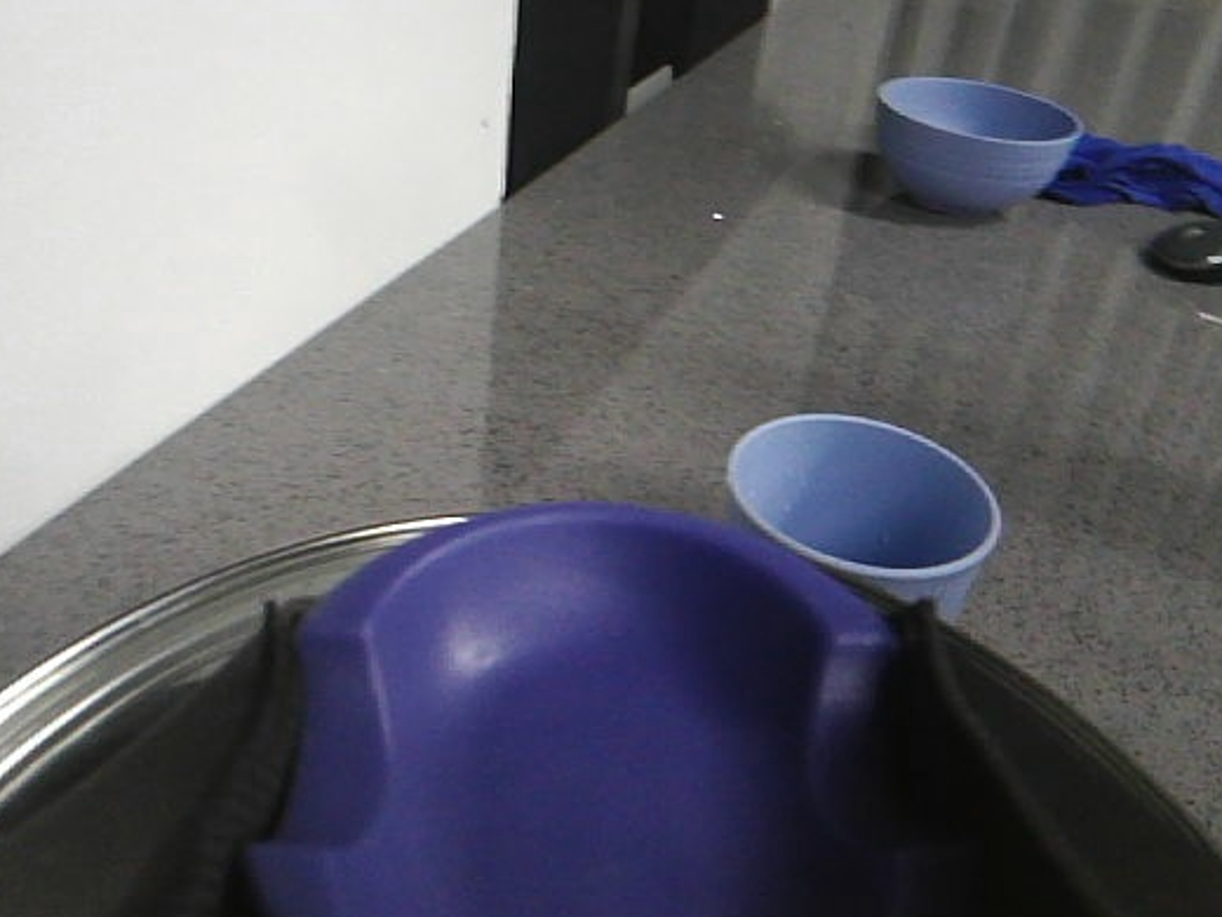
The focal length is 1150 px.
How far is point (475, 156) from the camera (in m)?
0.731
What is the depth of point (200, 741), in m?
0.078
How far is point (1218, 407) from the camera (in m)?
0.644
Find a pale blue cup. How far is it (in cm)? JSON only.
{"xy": [868, 499], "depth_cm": 40.2}
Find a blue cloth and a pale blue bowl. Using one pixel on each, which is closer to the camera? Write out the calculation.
Blue cloth: at (1169, 177), depth: about 91.5 cm
Pale blue bowl: at (971, 146), depth: about 79.6 cm
Depths: 79.6 < 91.5
Answer: pale blue bowl
